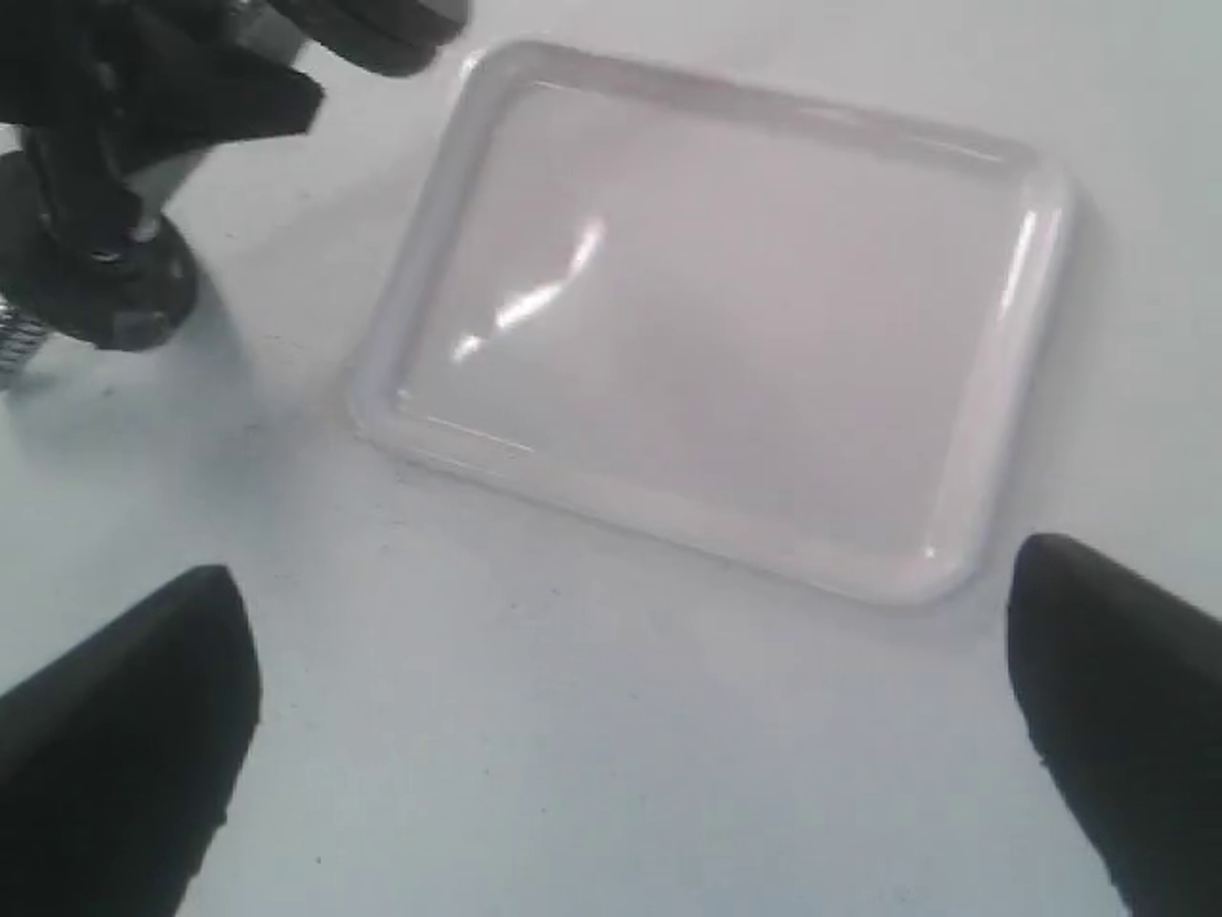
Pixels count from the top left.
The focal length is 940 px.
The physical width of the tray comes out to 26.4 centimeters.
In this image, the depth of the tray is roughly 38.9 centimeters.
